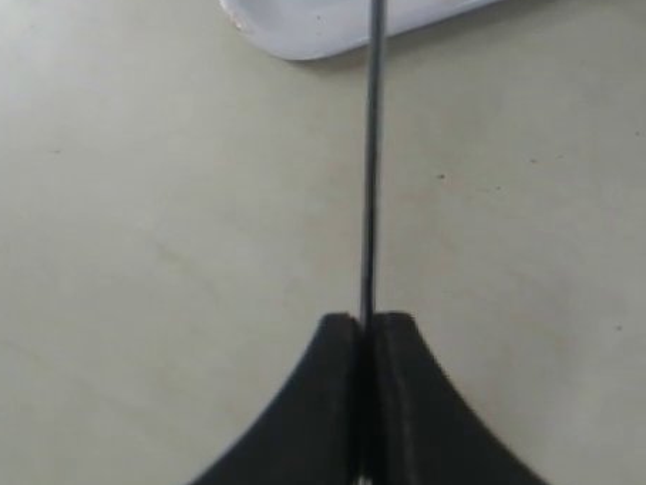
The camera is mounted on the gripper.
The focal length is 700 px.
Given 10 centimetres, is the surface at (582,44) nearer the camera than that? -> no
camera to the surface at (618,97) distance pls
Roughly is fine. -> roughly 21 centimetres
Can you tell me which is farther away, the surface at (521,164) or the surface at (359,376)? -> the surface at (521,164)
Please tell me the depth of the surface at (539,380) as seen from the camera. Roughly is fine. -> roughly 22 centimetres
